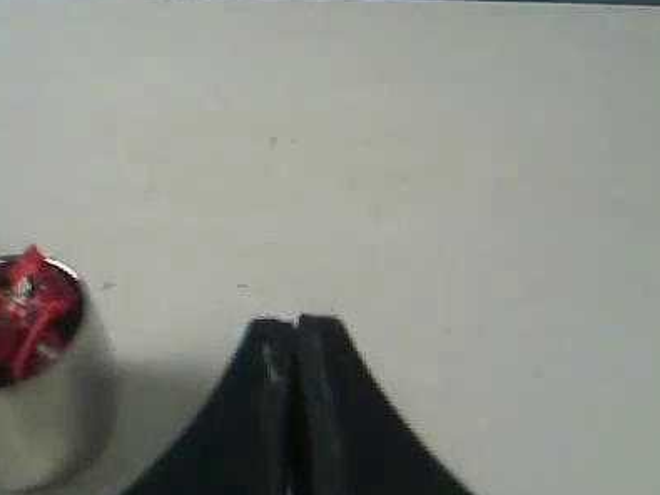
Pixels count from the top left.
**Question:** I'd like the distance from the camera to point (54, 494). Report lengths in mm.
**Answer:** 341 mm

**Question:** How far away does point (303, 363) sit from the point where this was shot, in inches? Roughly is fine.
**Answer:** 4 in

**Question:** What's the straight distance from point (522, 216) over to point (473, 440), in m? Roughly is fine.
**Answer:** 0.14 m

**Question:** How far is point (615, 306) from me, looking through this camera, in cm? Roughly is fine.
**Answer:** 41 cm

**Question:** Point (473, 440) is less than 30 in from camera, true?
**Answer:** yes

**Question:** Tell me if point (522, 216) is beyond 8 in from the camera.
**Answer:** yes

